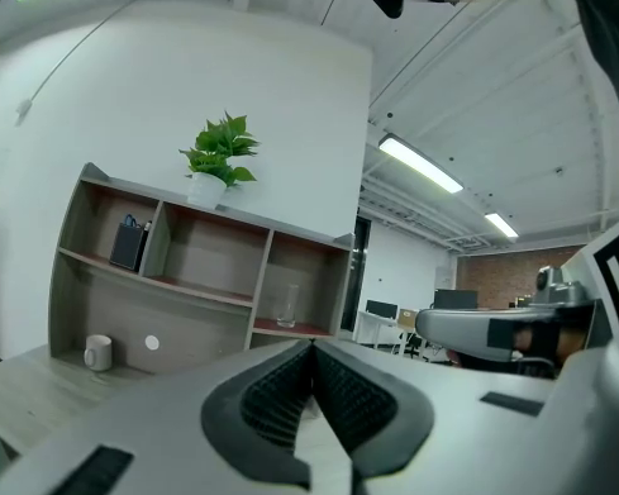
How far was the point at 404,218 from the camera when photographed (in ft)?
12.813

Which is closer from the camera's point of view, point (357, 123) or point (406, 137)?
point (357, 123)

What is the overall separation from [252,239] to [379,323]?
3.722 m

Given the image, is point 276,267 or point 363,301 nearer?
point 276,267

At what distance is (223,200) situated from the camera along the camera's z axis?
596 mm

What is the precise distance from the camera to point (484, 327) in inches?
3.31

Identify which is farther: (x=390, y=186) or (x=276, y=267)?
(x=390, y=186)

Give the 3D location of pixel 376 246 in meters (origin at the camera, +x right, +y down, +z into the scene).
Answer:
(1.442, -0.027, 3.958)

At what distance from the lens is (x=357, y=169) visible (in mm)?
792

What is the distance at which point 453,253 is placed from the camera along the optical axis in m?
4.646

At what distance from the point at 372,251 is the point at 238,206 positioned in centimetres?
366.9

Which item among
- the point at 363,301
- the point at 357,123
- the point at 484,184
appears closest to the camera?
the point at 357,123

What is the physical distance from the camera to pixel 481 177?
2015mm

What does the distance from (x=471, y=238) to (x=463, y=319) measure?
5.259 metres

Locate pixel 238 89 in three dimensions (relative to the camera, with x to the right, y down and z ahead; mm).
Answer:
(-304, -672, 646)

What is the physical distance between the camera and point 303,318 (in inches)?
25.20

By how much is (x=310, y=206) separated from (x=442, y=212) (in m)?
3.605

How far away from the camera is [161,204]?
41.6cm

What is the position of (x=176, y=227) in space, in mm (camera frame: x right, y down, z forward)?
(-424, -64, 539)

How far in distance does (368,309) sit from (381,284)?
76.8 cm

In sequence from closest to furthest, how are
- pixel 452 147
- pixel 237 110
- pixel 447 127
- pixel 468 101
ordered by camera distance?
pixel 237 110 → pixel 468 101 → pixel 447 127 → pixel 452 147

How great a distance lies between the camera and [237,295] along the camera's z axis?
0.540 m

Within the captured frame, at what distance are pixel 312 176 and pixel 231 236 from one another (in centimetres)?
37.5
